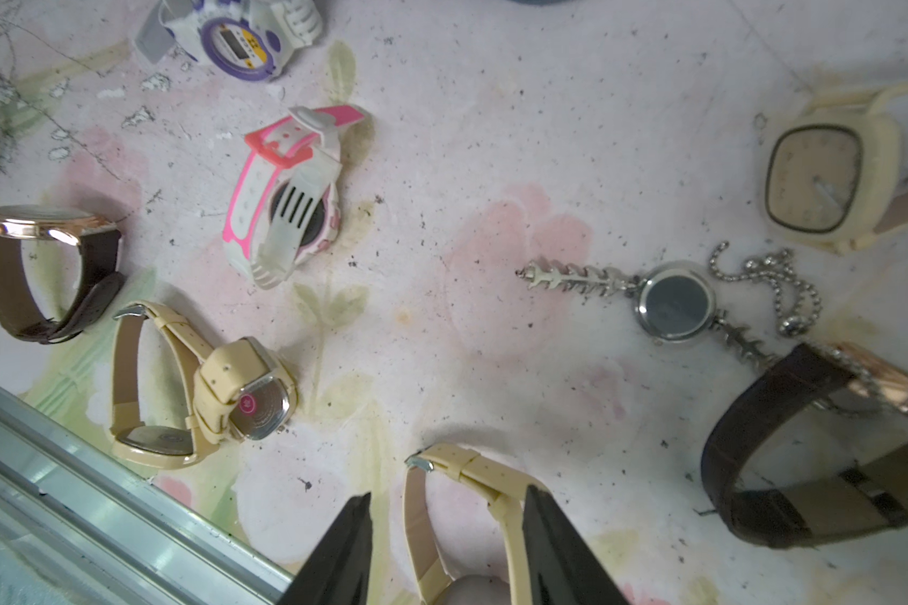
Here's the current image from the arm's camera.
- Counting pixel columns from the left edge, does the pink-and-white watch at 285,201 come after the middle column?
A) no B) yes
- A
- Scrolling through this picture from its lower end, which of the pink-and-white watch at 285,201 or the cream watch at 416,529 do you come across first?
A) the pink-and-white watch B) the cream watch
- B
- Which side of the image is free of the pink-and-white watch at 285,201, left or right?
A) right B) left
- A
